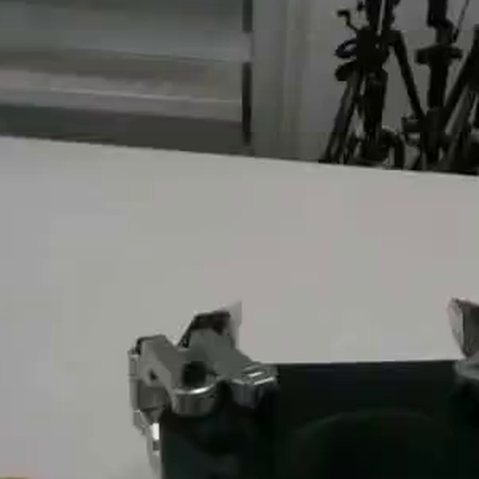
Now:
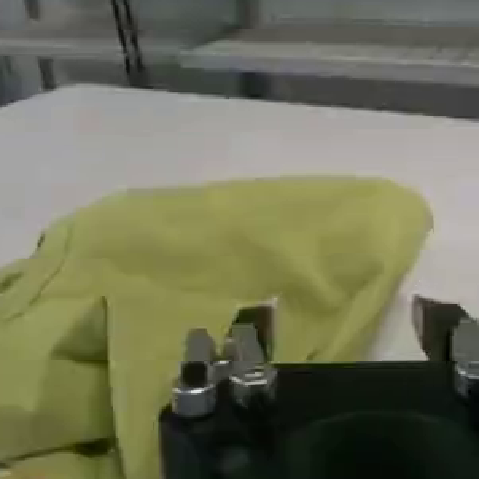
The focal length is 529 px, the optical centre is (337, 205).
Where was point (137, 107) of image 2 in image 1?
out of view
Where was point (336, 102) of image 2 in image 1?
[41, 128]
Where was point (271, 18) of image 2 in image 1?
out of view
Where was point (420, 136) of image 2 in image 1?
[39, 157]
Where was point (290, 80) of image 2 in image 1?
out of view
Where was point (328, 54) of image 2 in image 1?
[13, 81]
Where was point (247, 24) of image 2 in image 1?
out of view
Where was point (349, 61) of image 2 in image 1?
[33, 88]
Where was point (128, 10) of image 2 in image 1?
out of view
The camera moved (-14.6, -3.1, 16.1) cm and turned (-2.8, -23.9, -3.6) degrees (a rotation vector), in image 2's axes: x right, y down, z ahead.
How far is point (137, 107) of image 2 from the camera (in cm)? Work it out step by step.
In image 1: out of view, so can't triangulate
Estimated depth: about 66.7 cm
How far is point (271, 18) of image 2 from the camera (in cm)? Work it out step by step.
In image 1: out of view, so can't triangulate
Estimated depth: about 150.7 cm
